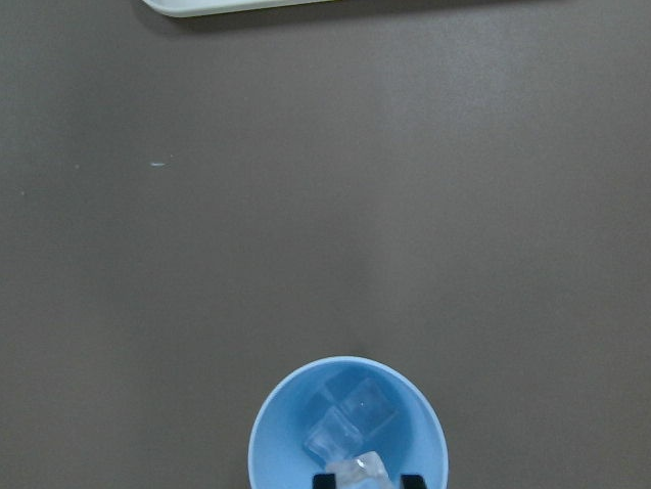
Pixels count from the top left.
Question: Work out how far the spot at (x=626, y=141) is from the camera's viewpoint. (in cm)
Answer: Approx. 28 centimetres.

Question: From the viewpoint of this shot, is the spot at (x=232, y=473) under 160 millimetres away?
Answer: No.

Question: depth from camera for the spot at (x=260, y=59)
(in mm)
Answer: Approx. 298 millimetres.

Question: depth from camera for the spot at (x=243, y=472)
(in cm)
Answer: Approx. 26 centimetres.

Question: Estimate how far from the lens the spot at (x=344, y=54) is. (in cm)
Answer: Approx. 30 centimetres.

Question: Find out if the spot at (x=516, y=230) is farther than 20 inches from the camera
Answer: No.

